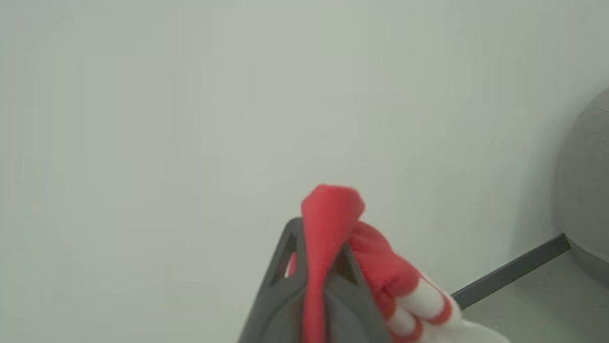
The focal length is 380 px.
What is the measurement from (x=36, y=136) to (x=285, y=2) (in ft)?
0.955

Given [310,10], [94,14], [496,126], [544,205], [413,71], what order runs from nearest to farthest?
[94,14]
[310,10]
[413,71]
[496,126]
[544,205]

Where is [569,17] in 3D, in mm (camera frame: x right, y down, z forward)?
(371, -215, 500)

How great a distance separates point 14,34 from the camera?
1.144ft

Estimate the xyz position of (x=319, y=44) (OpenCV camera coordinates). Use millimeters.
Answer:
(18, -143, 426)

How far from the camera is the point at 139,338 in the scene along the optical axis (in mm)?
492

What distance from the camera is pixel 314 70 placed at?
43.5 centimetres

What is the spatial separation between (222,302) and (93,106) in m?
0.293

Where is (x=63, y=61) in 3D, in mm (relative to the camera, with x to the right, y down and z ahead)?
(-233, -107, 367)

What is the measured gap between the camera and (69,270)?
436 millimetres

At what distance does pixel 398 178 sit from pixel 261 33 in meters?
0.263

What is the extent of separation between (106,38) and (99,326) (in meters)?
0.347

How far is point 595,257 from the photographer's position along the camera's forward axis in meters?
0.528

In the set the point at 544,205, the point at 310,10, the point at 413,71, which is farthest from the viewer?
the point at 544,205

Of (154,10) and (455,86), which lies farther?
(455,86)

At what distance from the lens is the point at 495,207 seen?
59.1cm

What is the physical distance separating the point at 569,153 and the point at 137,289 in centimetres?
62.2

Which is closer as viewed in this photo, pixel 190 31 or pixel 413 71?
pixel 190 31

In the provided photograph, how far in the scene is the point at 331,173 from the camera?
1.600ft

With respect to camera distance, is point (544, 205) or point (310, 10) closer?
point (310, 10)

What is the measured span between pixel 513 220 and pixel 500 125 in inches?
7.25

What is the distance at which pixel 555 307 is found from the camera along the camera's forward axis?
59.0 cm

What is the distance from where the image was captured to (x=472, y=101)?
507mm
